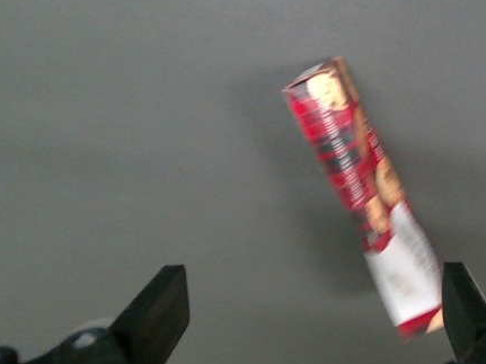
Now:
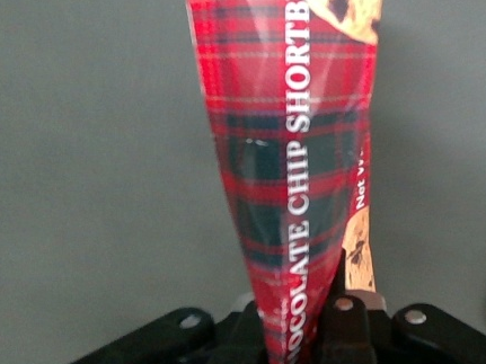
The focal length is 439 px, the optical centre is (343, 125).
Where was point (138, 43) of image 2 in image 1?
[277, 59]
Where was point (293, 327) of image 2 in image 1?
moved
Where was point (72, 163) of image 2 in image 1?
[246, 138]
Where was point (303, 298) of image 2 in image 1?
moved
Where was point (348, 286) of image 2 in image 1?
moved
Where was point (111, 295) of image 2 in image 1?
[275, 219]
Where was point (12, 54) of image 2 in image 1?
[207, 77]
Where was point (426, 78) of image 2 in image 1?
[454, 53]
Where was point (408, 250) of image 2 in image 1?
[459, 166]
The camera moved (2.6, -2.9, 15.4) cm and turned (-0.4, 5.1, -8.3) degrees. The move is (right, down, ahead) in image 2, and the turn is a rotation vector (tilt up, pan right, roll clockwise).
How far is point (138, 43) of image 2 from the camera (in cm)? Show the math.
Same point in image 1: (277, 59)
Lens distortion: small
With the camera's turn undone = (277, 59) rotated by (0.4, -5.1, 8.3) degrees = (247, 43)
Parallax in x = 247 - 138 = 109 px
Pixels from centre = 247 - 343 = -96 px
Depth = (focal length · move right - pixels from centre · move ahead) / parallax = (439 · 2.6 - (-96) · 15.4) / 109 = (1141.4 - (-1478.4)) / 109 = 2619.8 / 109 = 24.0 cm
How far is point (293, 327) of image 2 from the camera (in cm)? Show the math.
Same point in image 1: it moved, so can't triangulate
Estimated depth ≈ 9.6 cm
